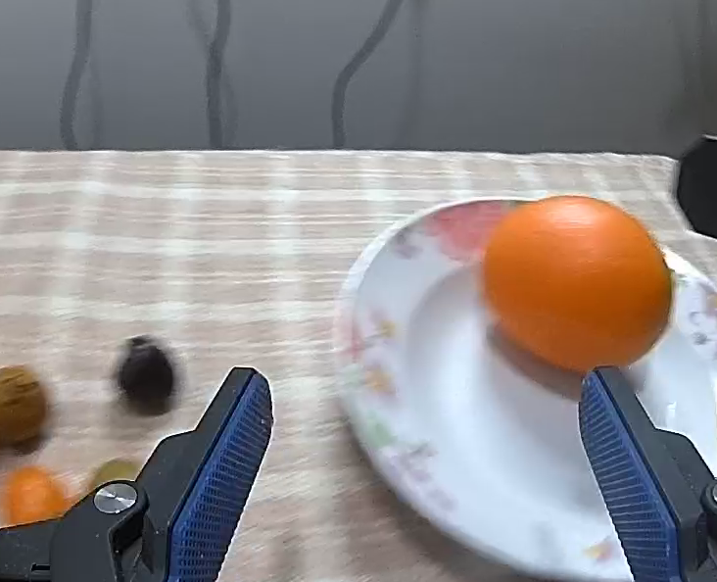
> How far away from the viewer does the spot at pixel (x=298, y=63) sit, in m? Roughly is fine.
~0.48 m
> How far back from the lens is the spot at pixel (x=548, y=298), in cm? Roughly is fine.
~20 cm
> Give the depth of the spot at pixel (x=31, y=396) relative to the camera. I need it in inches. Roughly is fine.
~7 in
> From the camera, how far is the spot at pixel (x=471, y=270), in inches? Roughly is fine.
~10 in
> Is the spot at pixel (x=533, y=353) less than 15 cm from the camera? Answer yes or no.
no
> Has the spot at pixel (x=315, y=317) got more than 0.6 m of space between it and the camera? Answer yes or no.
no
